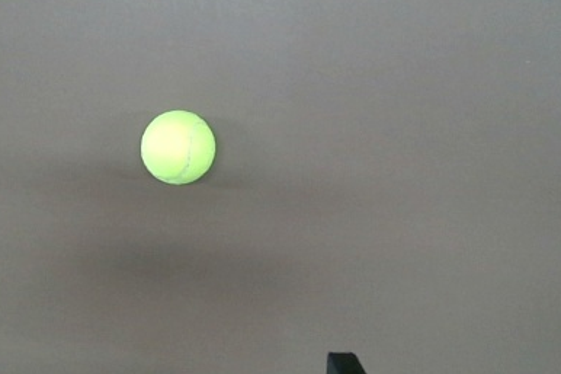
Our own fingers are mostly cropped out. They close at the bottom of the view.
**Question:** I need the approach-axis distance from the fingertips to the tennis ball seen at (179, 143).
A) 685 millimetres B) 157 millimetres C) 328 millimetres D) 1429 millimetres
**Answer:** C

